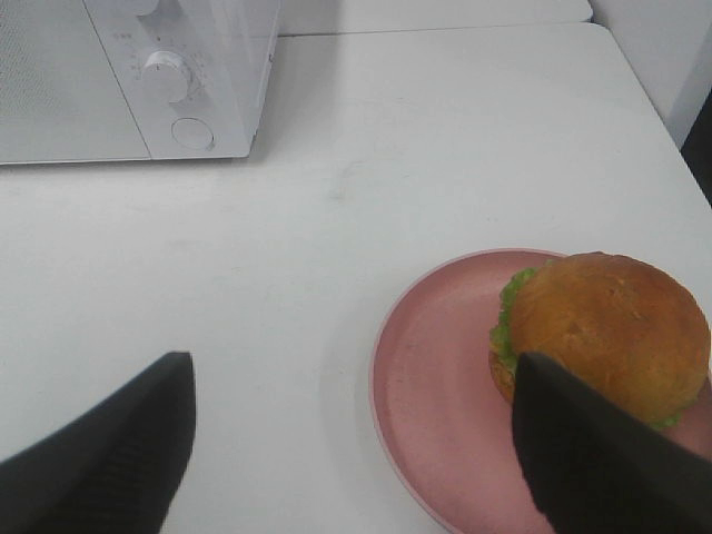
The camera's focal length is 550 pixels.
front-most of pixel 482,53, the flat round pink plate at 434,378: The flat round pink plate at 434,378.
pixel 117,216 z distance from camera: 50.2 cm.
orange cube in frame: No.
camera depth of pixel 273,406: 37.7 cm.
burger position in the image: 609,329
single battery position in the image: Can't see any single battery.
